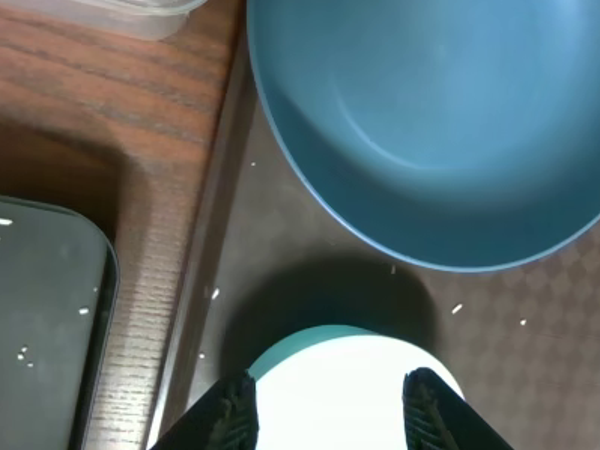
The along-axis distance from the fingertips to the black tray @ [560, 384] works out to 152 mm.
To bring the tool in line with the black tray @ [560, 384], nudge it right.
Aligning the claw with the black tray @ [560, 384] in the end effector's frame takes 144 mm to the right and 148 mm down.
